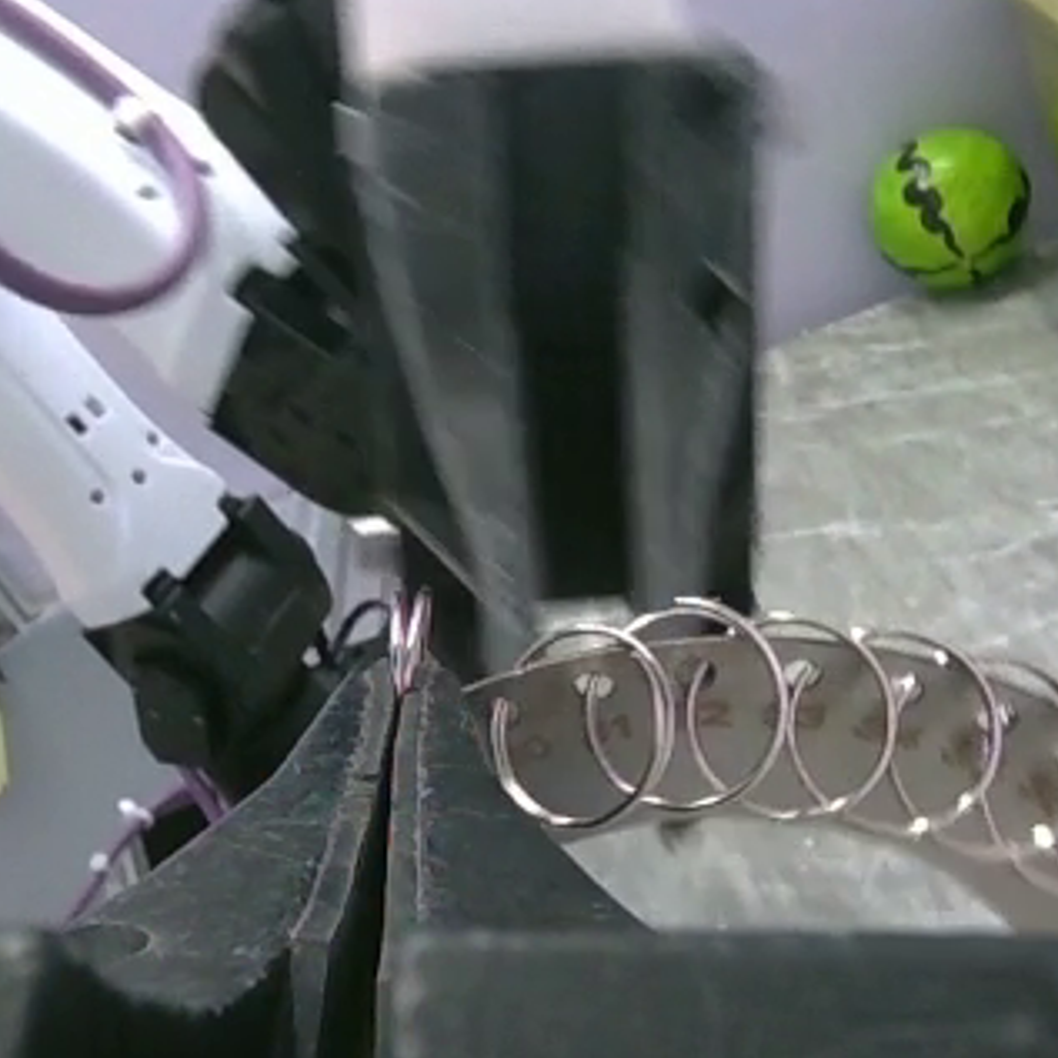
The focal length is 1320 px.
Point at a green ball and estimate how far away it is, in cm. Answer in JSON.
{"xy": [949, 188], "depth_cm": 66.8}
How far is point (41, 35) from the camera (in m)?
0.369
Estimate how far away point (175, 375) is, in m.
0.375
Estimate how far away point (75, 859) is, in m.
0.634
